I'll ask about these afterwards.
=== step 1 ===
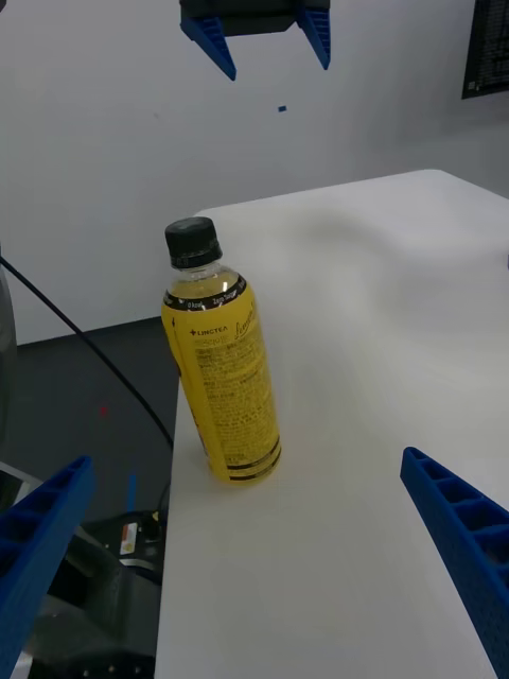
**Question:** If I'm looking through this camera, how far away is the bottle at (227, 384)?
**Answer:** From the viewpoint of this photo, the bottle at (227, 384) is 0.9 feet away.

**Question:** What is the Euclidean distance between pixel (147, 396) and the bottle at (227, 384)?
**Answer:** In the real scene, pixel (147, 396) and the bottle at (227, 384) are separated by 4.7 feet, point to point.

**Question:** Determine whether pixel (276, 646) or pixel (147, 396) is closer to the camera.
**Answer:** Between pixel (276, 646) and pixel (147, 396), the lens is nearest to pixel (276, 646).

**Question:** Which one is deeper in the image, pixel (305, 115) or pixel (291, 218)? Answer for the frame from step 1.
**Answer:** Ranking pixel (291, 218) and pixel (305, 115) by depth, the farther comes out as pixel (305, 115).

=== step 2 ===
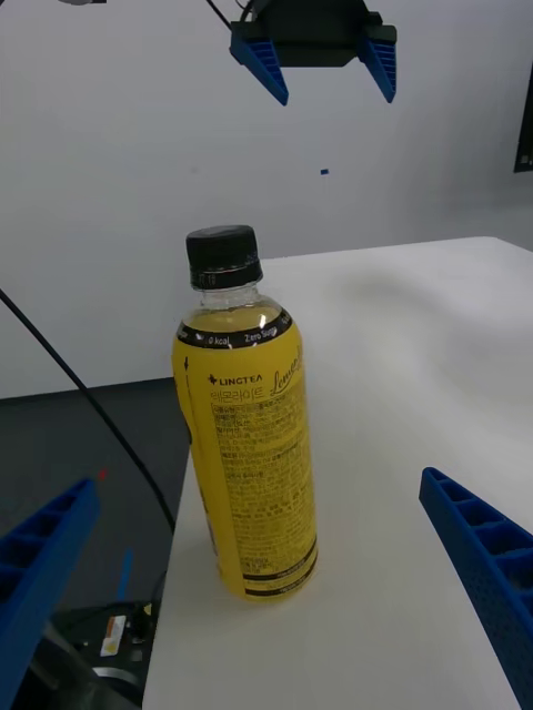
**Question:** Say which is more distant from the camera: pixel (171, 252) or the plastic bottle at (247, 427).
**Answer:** Ranking pixel (171, 252) and the plastic bottle at (247, 427) by depth, the farther comes out as pixel (171, 252).

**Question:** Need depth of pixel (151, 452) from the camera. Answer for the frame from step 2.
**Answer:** The range from the camera to pixel (151, 452) is 5.2 feet.

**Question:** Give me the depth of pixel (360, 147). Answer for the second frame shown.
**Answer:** The z-distance from the camera to pixel (360, 147) is 5.4 feet.

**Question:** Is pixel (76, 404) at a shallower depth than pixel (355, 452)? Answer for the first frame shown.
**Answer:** No.

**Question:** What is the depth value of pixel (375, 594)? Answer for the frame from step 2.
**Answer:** The camera is separated from pixel (375, 594) by 0.8 feet.

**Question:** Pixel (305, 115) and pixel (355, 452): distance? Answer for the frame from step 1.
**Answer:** The 3D distance between pixel (305, 115) and pixel (355, 452) comes to 5.5 feet.

